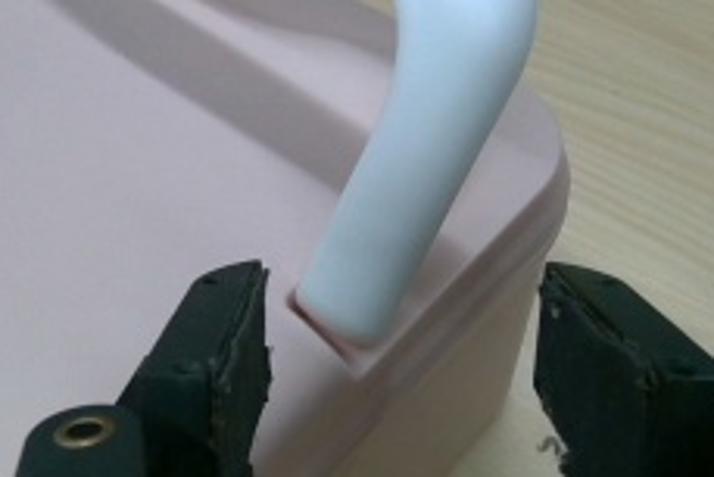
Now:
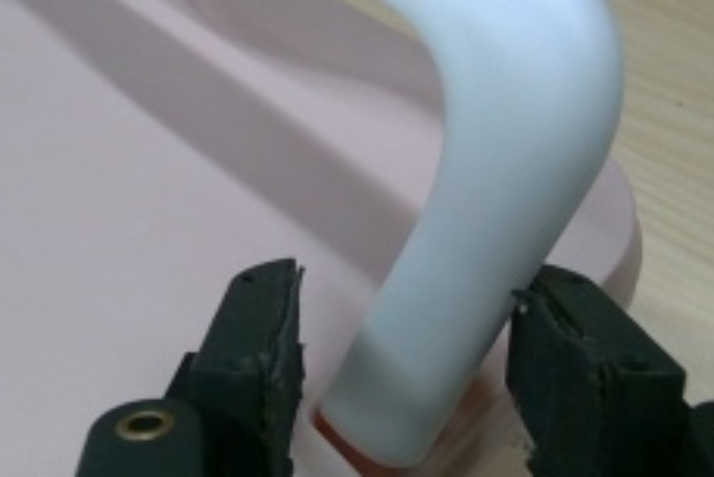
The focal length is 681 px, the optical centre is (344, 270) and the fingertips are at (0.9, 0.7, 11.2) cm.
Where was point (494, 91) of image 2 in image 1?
[437, 21]
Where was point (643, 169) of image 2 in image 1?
[584, 151]
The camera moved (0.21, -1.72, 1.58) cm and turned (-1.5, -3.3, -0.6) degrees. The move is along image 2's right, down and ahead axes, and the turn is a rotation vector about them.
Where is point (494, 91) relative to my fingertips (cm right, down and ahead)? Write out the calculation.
Same point in image 1: (437, 21)
Lens distortion: small
With the camera's turn undone = (437, 21) rotated by (1.5, 3.3, 0.6) degrees = (481, -1)
Shift in y = -1 - 91 = -92 px
Pixels from centre = -1 - 270 = -271 px
Depth = (focal length * move down - pixels from centre * move ahead) / shift = (681 * (-1.72) - (-271) * 1.58) / (-92) = (-1171.32 - (-428.18)) / (-92) = -743.14 / (-92) = 8.1 cm
Right of the camera = (x - centre x) * depth / focal length = (494 - 344) * 8.1 / 681 = 1.8 cm
Down from the camera = (y - centre y) * depth / focal length = (91 - 270) * 8.1 / 681 = -2.1 cm
From the fingertips = (right, down, depth) - fingertips = (1.8, -2.1, 8.1) - (0.9, 0.7, 11.2) = (0.9, -2.8, -3.1) cm
Is that point where the fingertips would close? no
